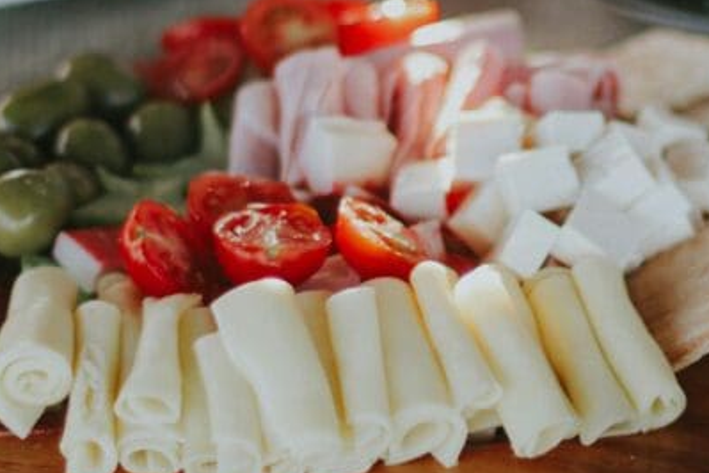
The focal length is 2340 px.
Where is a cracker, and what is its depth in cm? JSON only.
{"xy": [699, 290], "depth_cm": 89.4}
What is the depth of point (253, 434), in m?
0.816
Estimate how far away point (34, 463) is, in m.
0.852
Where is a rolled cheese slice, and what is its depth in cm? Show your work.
Position in the image: (516, 361)
Opposite edges: (478, 267), (549, 448)
Size in the image = √((549 - 478)² + (448 - 267)²) = 194 px
Real size ≈ 7.0 cm
Distance = focal length × real size / size in the image = 2340 × 7.0 / 194 = 84.4 cm
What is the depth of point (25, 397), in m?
0.850
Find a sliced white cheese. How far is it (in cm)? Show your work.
Position in the image: (281, 370)
Opposite edges: (246, 285), (317, 463)
Size in the image = √((317 - 246)² + (463 - 285)²) = 192 px
Real size ≈ 6.7 cm
Distance = focal length × real size / size in the image = 2340 × 6.7 / 192 = 81.7 cm
